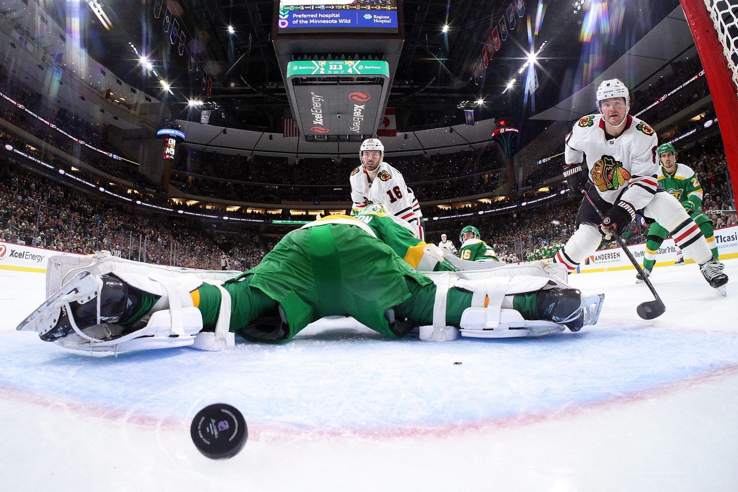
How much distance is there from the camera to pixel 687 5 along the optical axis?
45.8 inches

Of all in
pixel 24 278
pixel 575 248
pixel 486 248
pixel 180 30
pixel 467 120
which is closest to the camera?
pixel 575 248

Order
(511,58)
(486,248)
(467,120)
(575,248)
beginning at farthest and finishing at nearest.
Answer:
(467,120) > (511,58) > (486,248) > (575,248)

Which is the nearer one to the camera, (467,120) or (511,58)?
(511,58)

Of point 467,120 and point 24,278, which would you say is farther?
point 467,120

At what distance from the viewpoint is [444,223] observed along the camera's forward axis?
29.0 m

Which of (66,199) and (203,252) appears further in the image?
(66,199)

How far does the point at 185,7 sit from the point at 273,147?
578 inches

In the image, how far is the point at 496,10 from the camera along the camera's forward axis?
43.2 ft

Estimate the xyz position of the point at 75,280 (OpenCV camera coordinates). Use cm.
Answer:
(-87, 10, 118)

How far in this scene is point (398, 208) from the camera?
4684mm

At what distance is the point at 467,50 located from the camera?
15.8 meters

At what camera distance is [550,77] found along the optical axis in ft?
60.5

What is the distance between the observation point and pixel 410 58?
16.6 metres

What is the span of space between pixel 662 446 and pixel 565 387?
343mm

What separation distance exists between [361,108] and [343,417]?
32.5 ft

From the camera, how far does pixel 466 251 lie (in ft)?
16.8

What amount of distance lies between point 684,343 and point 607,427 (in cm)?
103

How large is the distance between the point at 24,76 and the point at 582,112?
25.9m

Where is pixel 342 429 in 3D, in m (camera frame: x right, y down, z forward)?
(-0.05, 0.34, 0.72)

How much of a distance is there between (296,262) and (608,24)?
57.5 feet

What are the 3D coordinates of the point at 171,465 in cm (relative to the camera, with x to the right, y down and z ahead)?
(-29, 32, 58)

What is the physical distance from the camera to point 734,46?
1.06 meters
